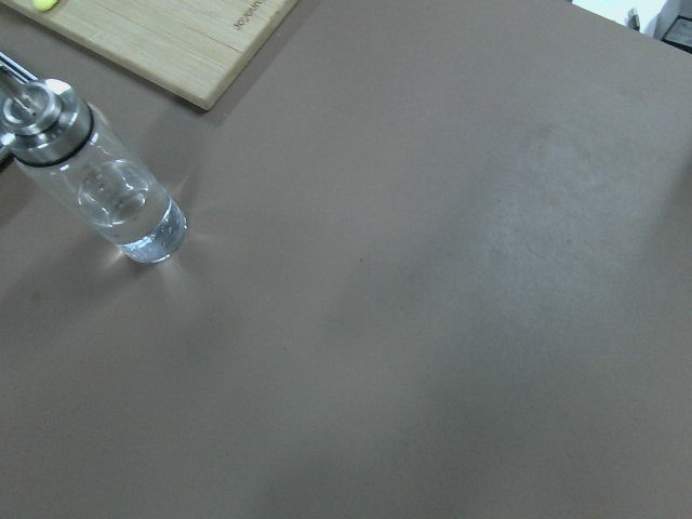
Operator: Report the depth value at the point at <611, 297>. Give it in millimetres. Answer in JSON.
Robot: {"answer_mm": 401}
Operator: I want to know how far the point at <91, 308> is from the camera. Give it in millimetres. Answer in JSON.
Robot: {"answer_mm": 420}
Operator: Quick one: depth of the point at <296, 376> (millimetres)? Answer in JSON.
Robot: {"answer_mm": 392}
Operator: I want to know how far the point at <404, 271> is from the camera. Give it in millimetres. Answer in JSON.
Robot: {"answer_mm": 417}
